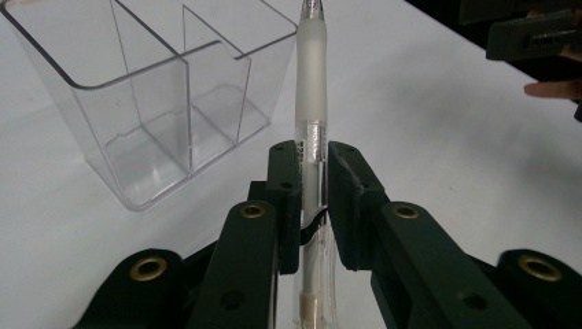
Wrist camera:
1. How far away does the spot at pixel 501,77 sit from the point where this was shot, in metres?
Around 0.397 metres
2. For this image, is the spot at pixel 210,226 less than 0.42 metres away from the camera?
Yes
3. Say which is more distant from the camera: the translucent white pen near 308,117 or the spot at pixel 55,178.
The spot at pixel 55,178
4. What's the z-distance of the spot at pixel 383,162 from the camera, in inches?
Around 10.0 inches
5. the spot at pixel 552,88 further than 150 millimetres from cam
Yes
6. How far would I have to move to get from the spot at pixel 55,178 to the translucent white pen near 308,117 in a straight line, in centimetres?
Around 17.5 centimetres
